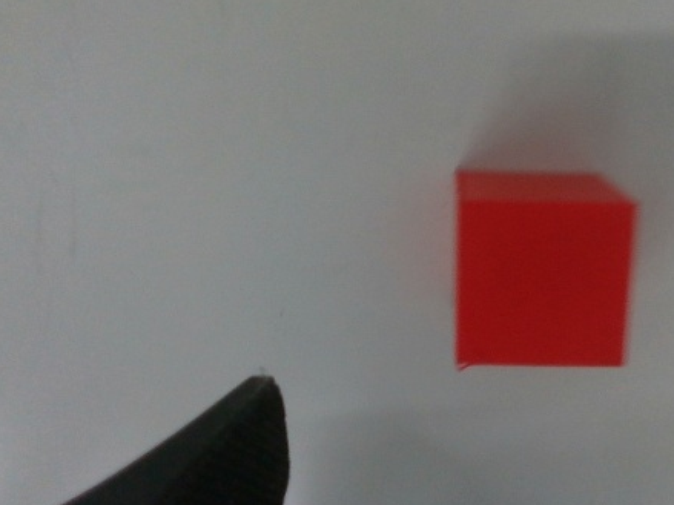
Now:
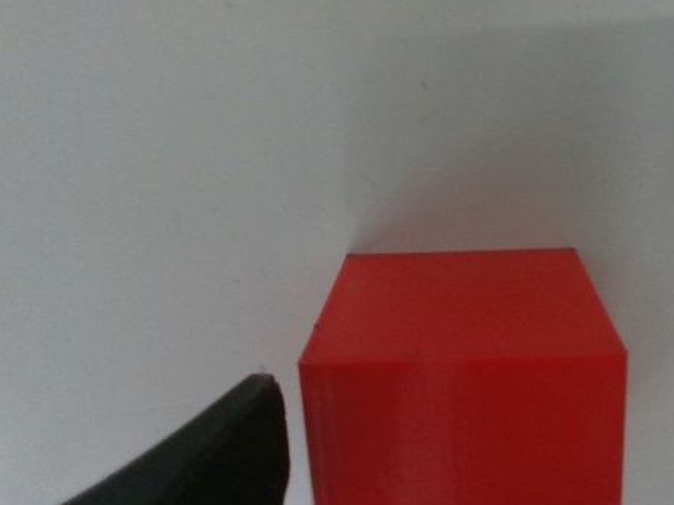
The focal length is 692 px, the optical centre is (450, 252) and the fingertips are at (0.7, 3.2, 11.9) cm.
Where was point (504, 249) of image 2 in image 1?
[554, 170]
